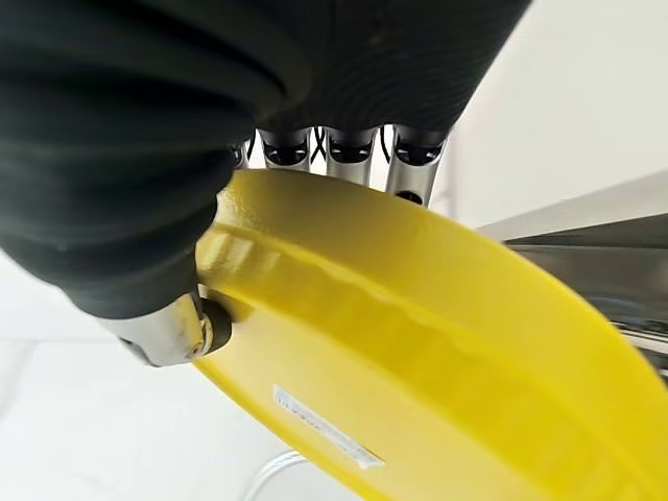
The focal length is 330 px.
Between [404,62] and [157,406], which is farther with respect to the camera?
[157,406]

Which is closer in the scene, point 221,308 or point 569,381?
point 569,381

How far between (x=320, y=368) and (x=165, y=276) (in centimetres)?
6.5

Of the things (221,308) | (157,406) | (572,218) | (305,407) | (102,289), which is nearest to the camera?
(102,289)

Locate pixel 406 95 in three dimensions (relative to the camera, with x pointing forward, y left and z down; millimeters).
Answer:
(74, -20, -38)

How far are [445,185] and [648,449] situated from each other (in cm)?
51.7

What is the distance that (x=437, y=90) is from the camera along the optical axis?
0.238 ft

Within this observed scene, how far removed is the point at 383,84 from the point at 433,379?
2.45 inches

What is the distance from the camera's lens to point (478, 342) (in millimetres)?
66

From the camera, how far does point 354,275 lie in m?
0.076

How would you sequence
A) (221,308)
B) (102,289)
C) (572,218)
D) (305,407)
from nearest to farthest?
(102,289)
(221,308)
(305,407)
(572,218)

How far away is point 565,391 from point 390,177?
0.094 metres

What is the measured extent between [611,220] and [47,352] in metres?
0.751

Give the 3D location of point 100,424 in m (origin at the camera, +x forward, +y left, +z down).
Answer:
(0.545, 0.357, 0.260)

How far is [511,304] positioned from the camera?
71 millimetres

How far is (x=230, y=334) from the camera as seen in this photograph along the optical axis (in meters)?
0.133

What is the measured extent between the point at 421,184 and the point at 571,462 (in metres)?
0.097

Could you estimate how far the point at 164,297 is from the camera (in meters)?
0.076

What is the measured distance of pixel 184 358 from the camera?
102 millimetres

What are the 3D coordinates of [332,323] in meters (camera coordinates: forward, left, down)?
(0.078, -0.004, 0.013)

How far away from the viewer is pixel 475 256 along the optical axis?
0.078 metres

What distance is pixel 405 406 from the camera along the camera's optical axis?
0.097 m

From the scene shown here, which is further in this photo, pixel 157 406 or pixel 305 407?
pixel 157 406
